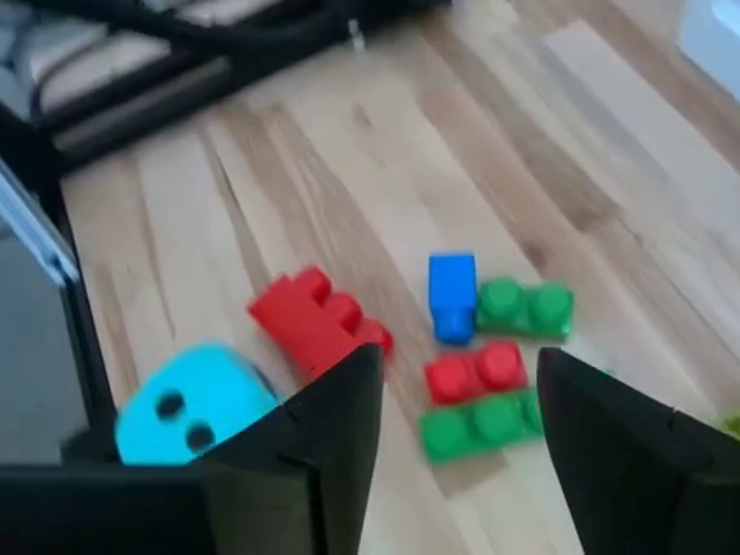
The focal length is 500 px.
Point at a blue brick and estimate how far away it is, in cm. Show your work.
Location: (452, 287)
Opposite edges: (452, 253), (452, 344)
Apparent size = 344 − 253 = 91 px
Physical size ≈ 6.2 cm
Distance = focal length × physical size / apparent size = 500 × 6.2 / 91 = 34.1 cm
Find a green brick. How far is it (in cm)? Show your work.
Location: (480, 426)
Opposite edges: (475, 401), (487, 450)
Apparent size = √((487 − 475)² + (450 − 401)²) = 50 px
Physical size ≈ 3.0 cm
Distance = focal length × physical size / apparent size = 500 × 3.0 / 50 = 30.0 cm
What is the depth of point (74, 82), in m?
0.504
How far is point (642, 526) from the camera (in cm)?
6.6
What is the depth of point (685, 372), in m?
0.326
